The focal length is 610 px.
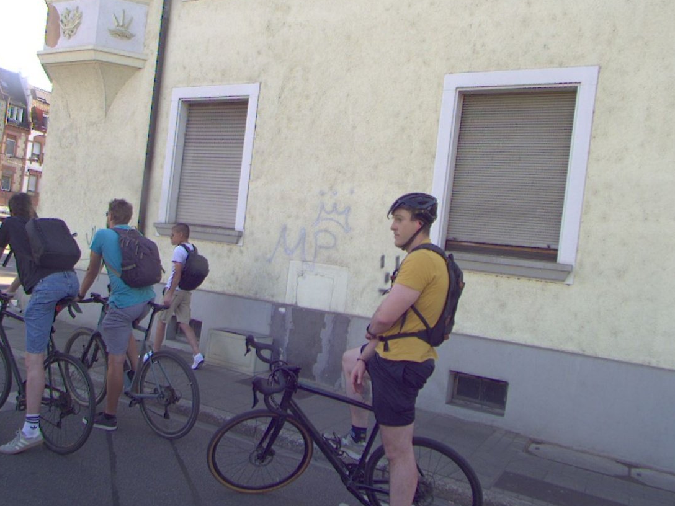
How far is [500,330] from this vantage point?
6582mm

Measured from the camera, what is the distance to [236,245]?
810 centimetres

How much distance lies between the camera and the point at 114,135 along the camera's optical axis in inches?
363

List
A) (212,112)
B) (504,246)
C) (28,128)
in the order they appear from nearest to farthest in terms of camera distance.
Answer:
(504,246) < (212,112) < (28,128)

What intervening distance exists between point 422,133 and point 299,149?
5.21 feet

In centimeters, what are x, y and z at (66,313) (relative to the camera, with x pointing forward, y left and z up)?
(434, 200, -43)

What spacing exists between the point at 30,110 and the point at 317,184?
6742cm

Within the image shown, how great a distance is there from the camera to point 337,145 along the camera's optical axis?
24.7 ft

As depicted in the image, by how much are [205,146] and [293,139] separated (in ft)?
5.17

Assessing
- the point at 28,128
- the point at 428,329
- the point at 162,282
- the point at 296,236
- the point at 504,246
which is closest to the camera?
the point at 428,329

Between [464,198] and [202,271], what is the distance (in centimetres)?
309

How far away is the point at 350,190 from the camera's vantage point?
7.44 metres

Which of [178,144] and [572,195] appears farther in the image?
[178,144]

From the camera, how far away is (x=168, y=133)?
28.7 ft

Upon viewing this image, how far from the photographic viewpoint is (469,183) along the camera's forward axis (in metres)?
6.96

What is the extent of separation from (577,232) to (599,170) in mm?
620

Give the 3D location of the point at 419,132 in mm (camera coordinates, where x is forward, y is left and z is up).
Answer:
(7083, -903, 1311)

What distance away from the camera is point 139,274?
4784mm

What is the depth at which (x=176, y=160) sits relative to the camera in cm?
870

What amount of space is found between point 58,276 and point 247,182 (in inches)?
163

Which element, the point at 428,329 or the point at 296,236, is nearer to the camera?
the point at 428,329

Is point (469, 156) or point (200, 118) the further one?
point (200, 118)

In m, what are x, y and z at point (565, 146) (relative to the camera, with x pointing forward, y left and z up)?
(6.59, -2.33, 1.06)
